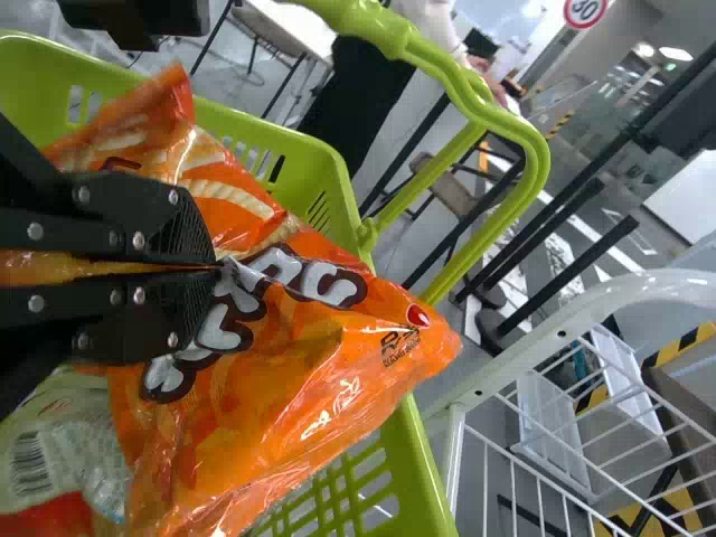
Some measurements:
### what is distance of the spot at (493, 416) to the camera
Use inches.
76.4 inches.

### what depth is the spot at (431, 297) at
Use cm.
26.3 centimeters.

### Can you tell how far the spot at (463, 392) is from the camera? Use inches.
12.4 inches.

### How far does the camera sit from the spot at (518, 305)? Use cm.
275.2 centimeters.

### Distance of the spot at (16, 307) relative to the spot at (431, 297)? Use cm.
20.6 centimeters.

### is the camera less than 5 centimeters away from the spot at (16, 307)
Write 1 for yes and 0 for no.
0

